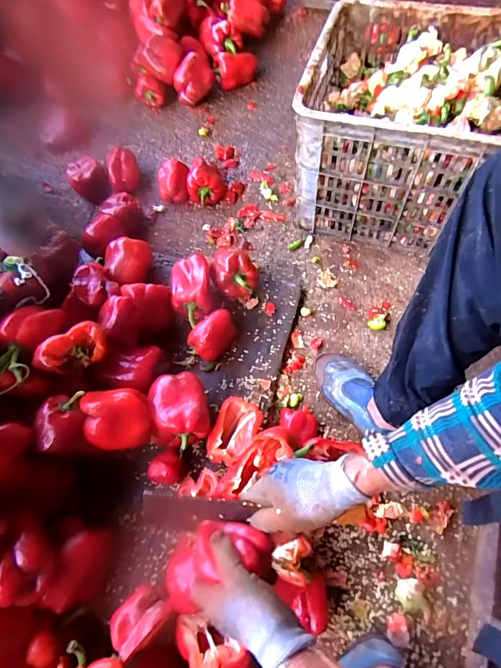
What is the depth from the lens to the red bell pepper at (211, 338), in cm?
73.2
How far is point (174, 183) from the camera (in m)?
0.907
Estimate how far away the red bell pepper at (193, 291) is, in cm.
76.0
